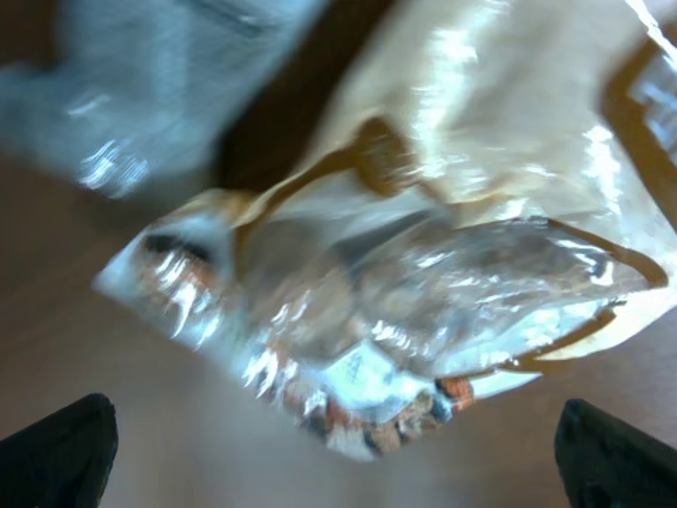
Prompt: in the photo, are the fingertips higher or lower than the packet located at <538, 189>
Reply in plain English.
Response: In the photo, the fingertips appear lower than the packet located at <538, 189>.

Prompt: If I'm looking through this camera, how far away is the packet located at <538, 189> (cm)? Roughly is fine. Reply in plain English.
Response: The depth is 16cm.

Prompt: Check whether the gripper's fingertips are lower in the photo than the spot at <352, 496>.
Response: No.

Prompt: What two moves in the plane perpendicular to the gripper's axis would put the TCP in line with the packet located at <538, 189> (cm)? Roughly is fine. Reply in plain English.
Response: Correction is 7cm right and 3cm up.

